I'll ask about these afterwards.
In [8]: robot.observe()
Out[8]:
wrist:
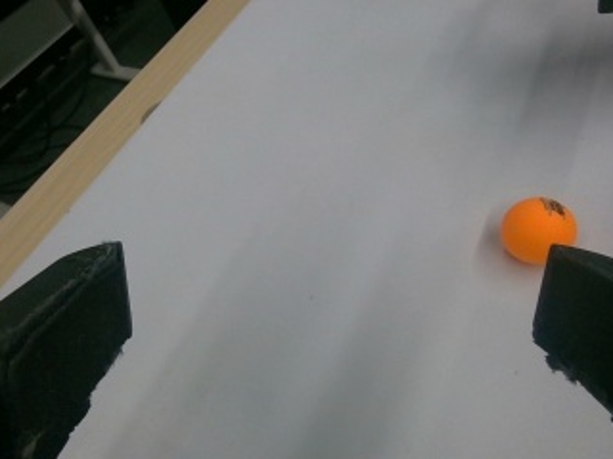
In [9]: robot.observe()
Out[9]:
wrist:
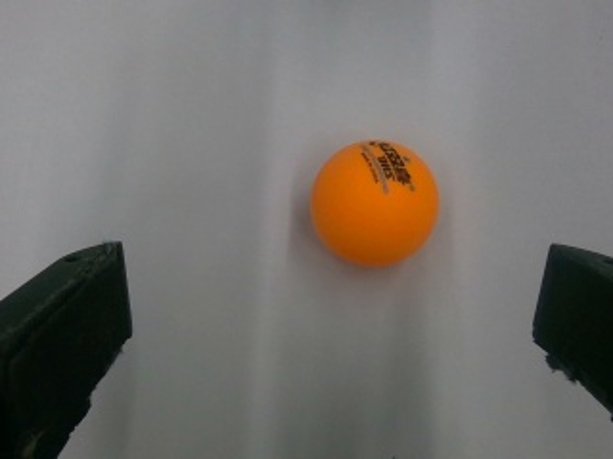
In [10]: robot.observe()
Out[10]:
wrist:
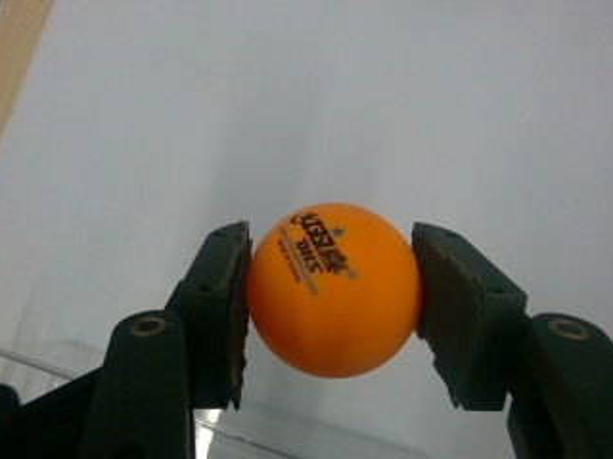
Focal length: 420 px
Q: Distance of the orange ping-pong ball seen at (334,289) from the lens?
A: about 7.4 centimetres
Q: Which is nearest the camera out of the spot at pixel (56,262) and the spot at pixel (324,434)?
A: the spot at pixel (324,434)
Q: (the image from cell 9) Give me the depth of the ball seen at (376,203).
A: about 11.6 centimetres
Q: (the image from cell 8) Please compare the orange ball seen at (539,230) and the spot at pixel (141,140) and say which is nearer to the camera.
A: the orange ball seen at (539,230)
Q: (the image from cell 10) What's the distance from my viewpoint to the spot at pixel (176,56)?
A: about 32.0 centimetres
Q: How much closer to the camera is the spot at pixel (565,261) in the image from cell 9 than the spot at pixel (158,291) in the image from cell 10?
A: 20.0 centimetres
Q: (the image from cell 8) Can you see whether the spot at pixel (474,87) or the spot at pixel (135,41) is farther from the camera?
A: the spot at pixel (135,41)
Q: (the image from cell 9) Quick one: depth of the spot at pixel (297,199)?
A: about 16.0 centimetres
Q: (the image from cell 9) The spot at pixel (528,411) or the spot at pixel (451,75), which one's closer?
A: the spot at pixel (528,411)
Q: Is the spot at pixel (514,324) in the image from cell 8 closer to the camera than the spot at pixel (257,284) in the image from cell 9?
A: no
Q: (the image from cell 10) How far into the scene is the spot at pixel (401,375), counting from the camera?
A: about 23.7 centimetres
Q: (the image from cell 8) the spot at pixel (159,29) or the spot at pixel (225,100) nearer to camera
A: the spot at pixel (225,100)
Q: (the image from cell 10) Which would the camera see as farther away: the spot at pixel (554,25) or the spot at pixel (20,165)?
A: the spot at pixel (20,165)
